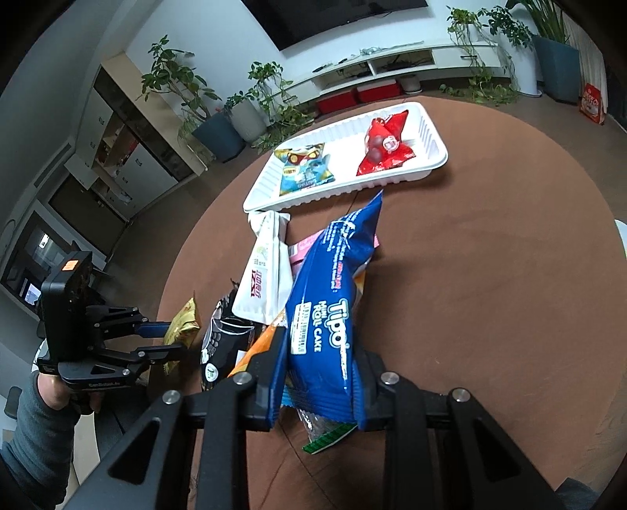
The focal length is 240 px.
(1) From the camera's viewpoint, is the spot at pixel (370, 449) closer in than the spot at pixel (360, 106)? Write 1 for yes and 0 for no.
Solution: 1
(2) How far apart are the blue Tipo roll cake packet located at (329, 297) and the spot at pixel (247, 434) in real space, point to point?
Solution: roughly 15.3 cm
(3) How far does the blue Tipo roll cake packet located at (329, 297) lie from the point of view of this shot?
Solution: roughly 10.6 cm
